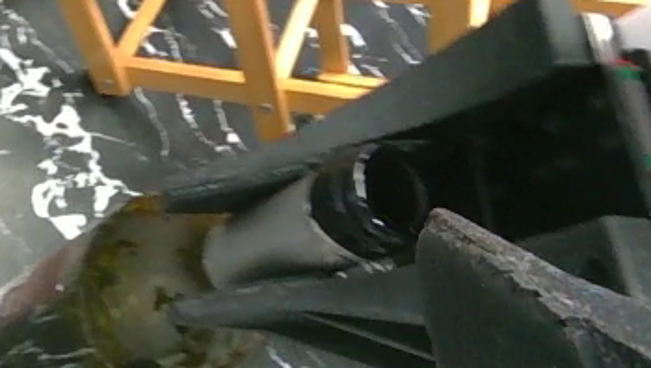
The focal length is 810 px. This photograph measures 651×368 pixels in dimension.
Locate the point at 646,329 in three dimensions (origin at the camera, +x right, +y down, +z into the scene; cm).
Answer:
(3.3, 1.5, 9.4)

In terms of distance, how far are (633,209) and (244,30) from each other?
0.266 meters

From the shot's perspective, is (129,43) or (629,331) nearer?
(629,331)

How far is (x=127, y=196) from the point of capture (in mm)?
490

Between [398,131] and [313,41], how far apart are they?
43.9 centimetres

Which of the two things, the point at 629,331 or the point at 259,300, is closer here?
the point at 629,331

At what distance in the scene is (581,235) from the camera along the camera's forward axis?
0.623 feet

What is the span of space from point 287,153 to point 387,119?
0.094ft

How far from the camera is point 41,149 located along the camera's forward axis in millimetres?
461

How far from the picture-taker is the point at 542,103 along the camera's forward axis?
0.692 ft

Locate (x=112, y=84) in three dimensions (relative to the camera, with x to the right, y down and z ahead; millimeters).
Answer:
(-133, -62, 488)

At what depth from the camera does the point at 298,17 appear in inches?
19.81

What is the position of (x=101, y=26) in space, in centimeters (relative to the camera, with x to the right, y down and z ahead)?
(-13.2, -9.2, 45.4)

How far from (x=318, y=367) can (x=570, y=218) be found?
1.183 ft

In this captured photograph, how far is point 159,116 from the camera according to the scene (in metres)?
0.524

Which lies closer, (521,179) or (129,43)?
(521,179)

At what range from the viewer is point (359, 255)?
210 mm

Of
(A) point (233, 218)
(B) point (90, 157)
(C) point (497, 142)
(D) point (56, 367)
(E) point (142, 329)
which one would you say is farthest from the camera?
(B) point (90, 157)

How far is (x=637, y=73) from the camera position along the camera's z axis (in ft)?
0.667

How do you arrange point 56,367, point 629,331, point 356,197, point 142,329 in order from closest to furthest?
1. point 629,331
2. point 356,197
3. point 142,329
4. point 56,367

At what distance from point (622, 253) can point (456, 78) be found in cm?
5.7

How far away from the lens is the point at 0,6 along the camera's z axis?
18.53 inches

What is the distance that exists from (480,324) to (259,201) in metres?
0.120
